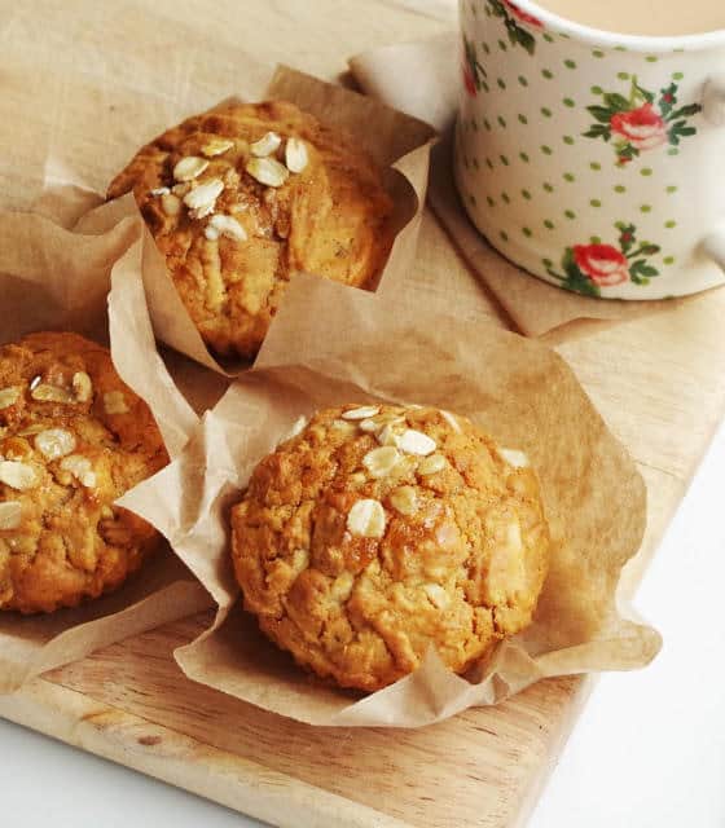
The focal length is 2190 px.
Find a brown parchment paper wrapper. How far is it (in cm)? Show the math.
Location: (420, 377)
Opposite edges: (187, 446), (637, 547)
Size in the image = √((637 − 187)² + (547 − 446)²) = 461 px
True size ≈ 11.5 cm
Distance from the camera = focal length × true size ÷ size in the image = 2190 × 11.5 ÷ 461 = 54.6 cm
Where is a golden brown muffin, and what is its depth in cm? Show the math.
Location: (390, 542)
Opposite edges: (234, 555), (548, 529)
Size in the image = √((548 − 234)² + (555 − 529)²) = 315 px
True size ≈ 7.4 cm
Distance from the camera = focal length × true size ÷ size in the image = 2190 × 7.4 ÷ 315 = 51.4 cm
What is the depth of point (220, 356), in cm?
59.0
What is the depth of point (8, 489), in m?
0.539
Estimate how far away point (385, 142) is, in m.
0.630
